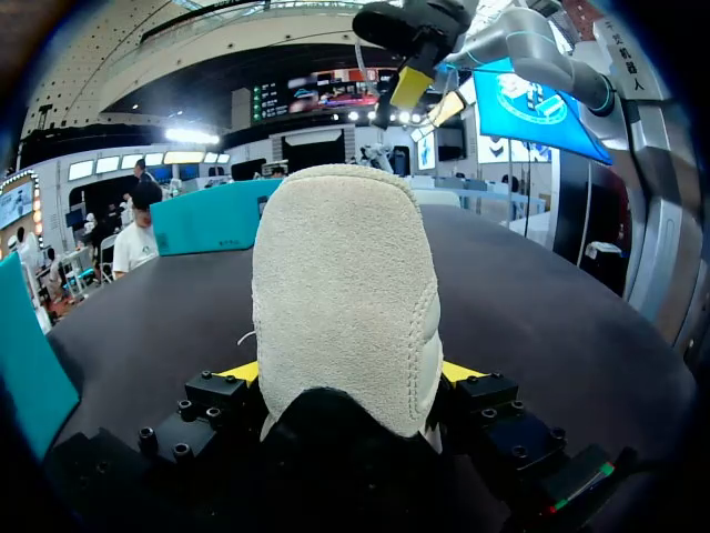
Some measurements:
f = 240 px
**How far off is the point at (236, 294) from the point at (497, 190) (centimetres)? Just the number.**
246

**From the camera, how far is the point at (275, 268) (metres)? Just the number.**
0.07

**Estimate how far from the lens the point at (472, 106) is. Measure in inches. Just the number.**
144

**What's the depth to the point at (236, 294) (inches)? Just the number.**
10

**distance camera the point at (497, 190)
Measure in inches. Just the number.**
76

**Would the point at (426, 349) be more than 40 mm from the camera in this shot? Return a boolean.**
true

